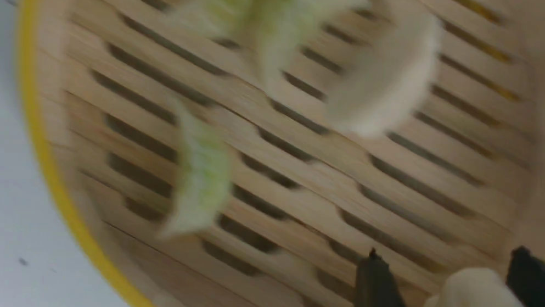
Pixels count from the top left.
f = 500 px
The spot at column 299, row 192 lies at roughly 220 millimeters from the camera.
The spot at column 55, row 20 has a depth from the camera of 211 millimeters.
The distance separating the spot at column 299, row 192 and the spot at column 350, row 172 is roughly 24 millimeters.
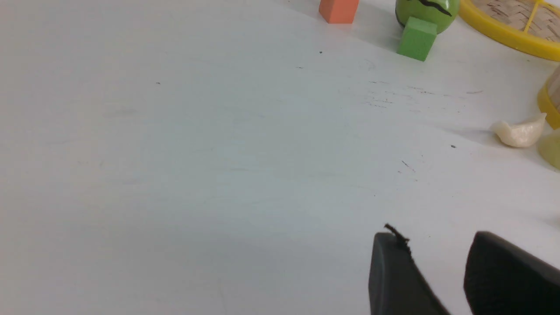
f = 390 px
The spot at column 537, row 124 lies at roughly 370 millimeters from the camera.
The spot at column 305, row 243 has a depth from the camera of 250 millimeters.
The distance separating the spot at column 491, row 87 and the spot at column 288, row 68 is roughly 237 millimeters.
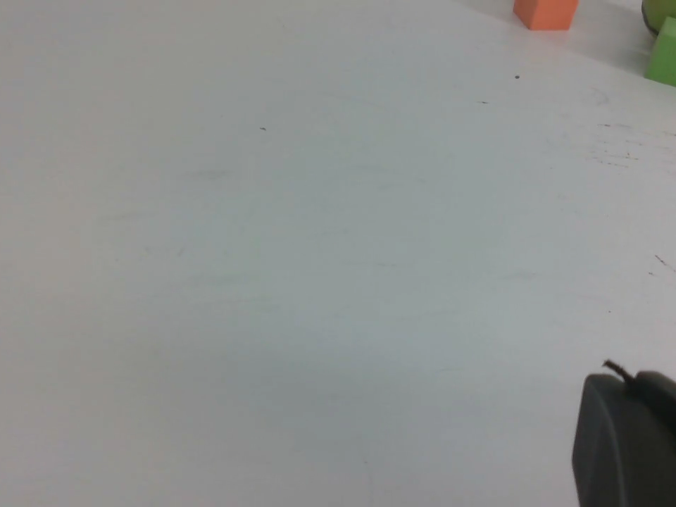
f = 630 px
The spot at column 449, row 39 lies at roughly 455 millimeters from the camera.
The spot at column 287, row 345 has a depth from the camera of 248 millimeters.
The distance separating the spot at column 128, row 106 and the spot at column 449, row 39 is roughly 230 millimeters.
